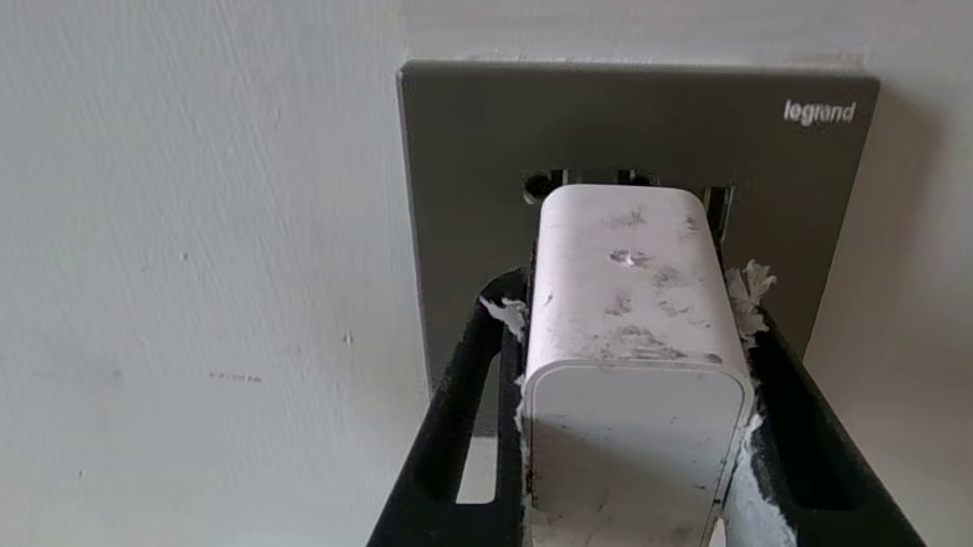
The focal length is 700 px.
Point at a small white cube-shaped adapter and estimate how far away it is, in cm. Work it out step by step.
Position in the image: (637, 405)
Edge pixels: (523, 390), (751, 399)
Size in the image = √((751 − 523)² + (399 − 390)²) = 228 px
Physical size ≈ 2.8 cm
Distance = focal length × physical size ÷ size in the image = 700 × 2.8 ÷ 228 = 8.6 cm
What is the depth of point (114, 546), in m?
0.197
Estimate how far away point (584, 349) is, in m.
0.086
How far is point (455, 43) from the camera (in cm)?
12.9
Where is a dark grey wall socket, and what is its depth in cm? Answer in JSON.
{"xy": [747, 131], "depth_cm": 12.9}
